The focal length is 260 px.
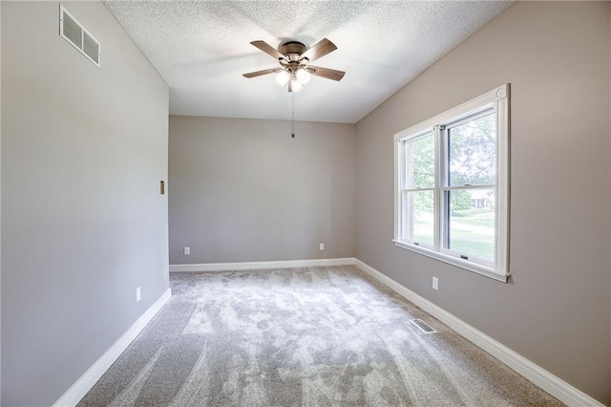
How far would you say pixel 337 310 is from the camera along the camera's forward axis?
2828 millimetres

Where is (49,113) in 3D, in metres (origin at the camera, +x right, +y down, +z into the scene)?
(-1.36, -0.48, 1.37)

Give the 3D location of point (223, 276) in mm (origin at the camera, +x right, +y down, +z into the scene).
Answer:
(-1293, 1157, 4062)

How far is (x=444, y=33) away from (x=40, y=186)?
9.82 feet

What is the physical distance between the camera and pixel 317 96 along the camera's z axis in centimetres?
352

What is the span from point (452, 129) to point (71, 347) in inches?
135

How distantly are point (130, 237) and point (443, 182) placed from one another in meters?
3.03

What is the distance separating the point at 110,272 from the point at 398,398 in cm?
217

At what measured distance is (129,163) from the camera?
2217mm

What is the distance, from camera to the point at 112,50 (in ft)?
6.47

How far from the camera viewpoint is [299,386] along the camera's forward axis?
1.66 meters

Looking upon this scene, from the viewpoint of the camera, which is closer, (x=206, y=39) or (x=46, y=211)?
(x=46, y=211)

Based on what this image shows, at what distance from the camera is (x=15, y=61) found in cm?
118

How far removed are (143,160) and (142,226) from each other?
638mm

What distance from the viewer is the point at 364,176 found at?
4445mm

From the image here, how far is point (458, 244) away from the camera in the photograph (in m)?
2.50

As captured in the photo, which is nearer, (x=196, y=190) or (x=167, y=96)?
(x=167, y=96)

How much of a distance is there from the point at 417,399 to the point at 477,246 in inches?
53.4

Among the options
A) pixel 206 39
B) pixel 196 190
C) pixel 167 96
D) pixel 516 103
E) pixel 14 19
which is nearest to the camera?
pixel 14 19

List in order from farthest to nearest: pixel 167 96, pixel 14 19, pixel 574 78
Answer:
pixel 167 96, pixel 574 78, pixel 14 19

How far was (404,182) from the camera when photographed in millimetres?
3357

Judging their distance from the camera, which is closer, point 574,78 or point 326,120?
point 574,78

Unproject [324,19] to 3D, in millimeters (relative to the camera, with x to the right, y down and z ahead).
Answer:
(145, -1432, 1999)
